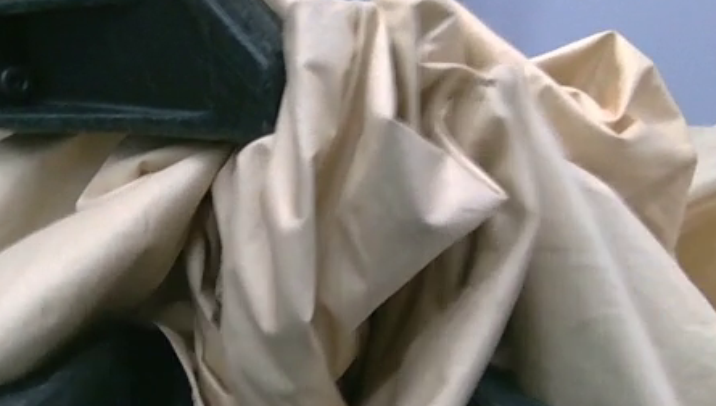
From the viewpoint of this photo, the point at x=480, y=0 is 90.9 centimeters away.
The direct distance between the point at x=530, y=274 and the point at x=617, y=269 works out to 1.2 centimeters.
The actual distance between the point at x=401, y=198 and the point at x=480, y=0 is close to 86.4 centimeters.
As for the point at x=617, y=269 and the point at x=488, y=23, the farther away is the point at x=488, y=23.
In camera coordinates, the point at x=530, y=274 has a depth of 10.0 centimeters.
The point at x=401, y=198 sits 9.4 centimeters from the camera.
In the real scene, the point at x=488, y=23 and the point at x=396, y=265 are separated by 84.6 centimeters, point to point.
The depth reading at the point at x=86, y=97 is 13.2 centimeters.
